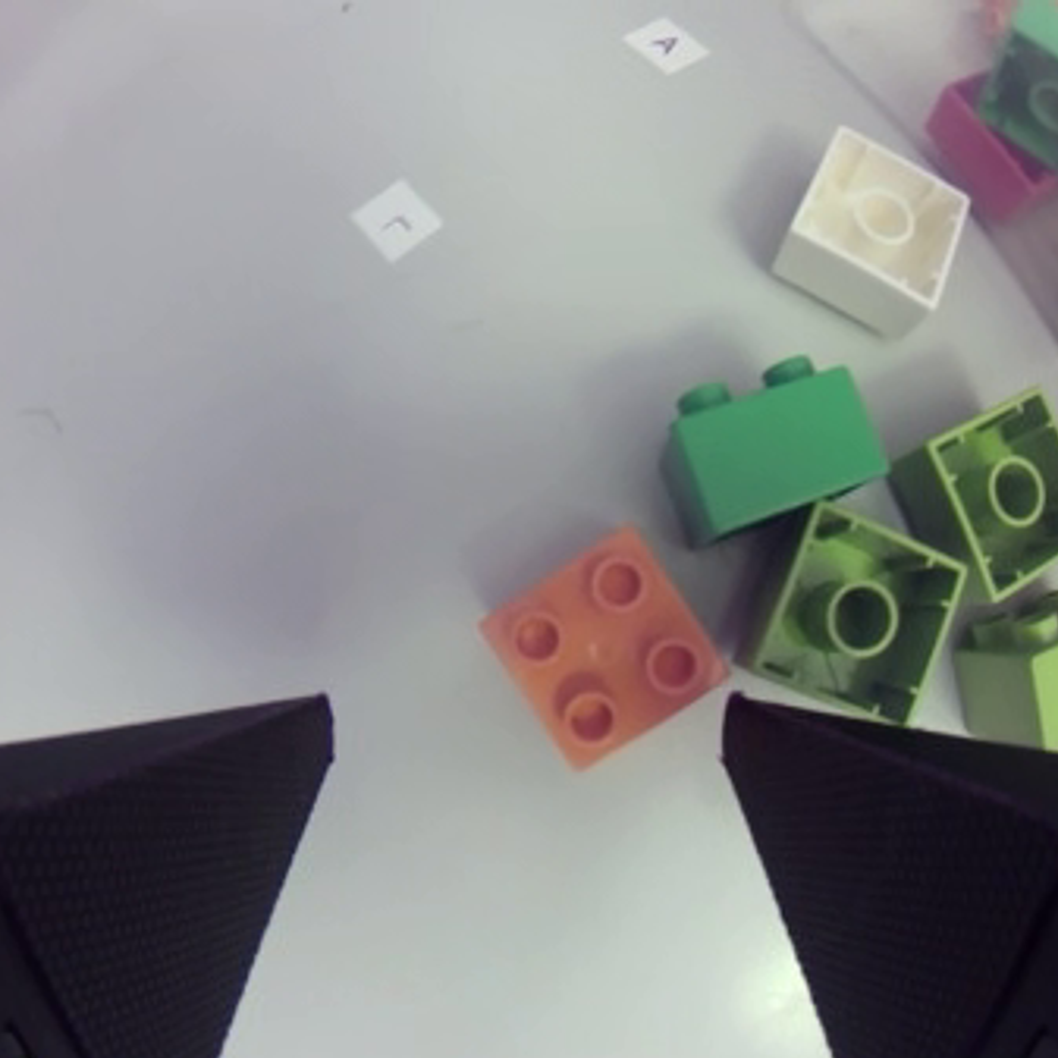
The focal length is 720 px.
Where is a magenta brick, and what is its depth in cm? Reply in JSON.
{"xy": [1009, 183], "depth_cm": 11.7}
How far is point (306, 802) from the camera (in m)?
0.095
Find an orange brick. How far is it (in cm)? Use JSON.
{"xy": [604, 645], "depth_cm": 11.7}
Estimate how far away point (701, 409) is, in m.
0.111
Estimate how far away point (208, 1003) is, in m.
0.062
